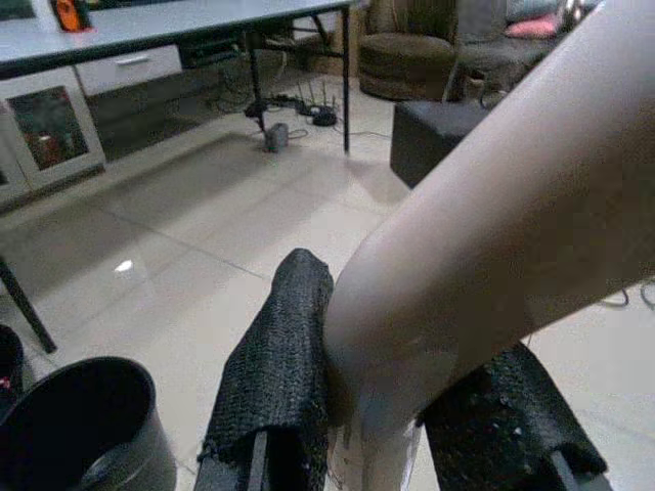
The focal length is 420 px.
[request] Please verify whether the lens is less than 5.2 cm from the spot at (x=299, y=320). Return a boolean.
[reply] False
